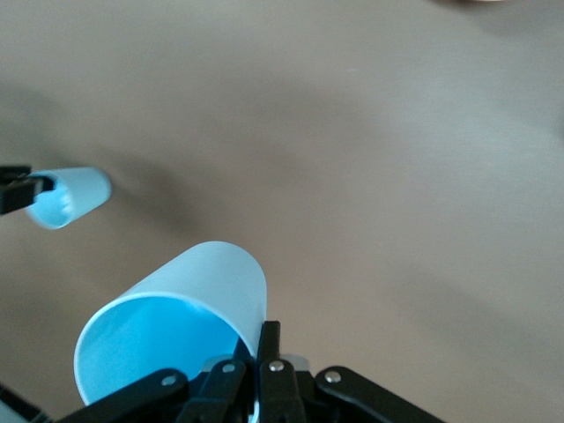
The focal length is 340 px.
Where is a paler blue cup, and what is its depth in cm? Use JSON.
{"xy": [185, 316], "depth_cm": 19.1}
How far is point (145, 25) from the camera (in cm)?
42.3
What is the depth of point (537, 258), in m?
0.392
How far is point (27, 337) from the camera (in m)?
0.664
